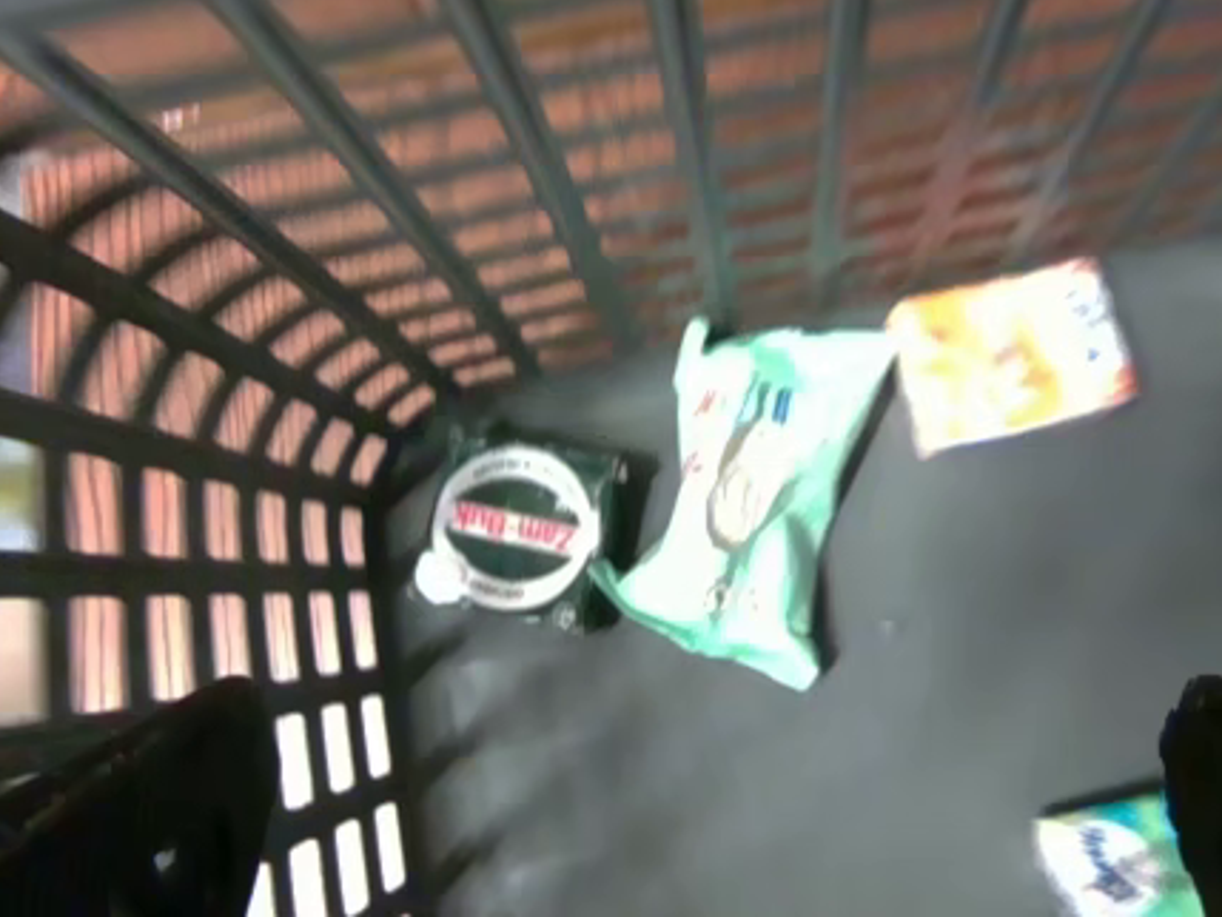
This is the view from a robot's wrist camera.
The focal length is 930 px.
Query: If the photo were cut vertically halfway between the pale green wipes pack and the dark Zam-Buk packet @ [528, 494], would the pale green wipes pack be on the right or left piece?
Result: right
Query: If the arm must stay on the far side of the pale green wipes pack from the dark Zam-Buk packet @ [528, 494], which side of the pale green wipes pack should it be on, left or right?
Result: right
